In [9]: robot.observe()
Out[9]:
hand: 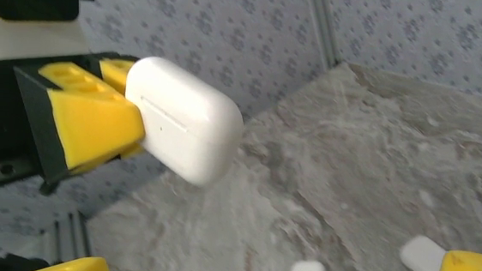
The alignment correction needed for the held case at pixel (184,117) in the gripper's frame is 1.4 inches to the left and 0.9 inches up.
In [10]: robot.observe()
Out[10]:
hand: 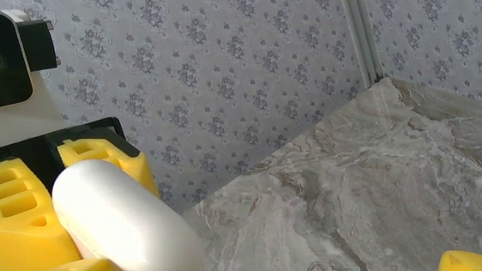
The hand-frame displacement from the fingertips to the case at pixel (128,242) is 1.5 inches to the left, 0.4 inches up and 0.0 inches back.
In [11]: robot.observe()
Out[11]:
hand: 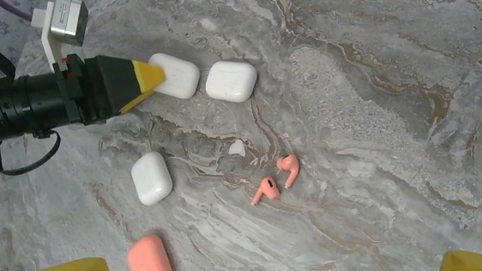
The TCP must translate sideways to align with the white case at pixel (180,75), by 4.4 inches to the left.
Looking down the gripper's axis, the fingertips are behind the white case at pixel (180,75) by 12.8 inches.
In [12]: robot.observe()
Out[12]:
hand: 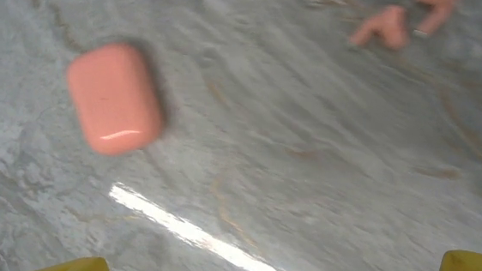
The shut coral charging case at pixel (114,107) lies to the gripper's left.
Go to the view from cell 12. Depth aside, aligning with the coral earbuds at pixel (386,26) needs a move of 2.3 inches to the right and 2.0 inches up.
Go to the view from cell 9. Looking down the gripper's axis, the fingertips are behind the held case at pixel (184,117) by 2.3 inches.
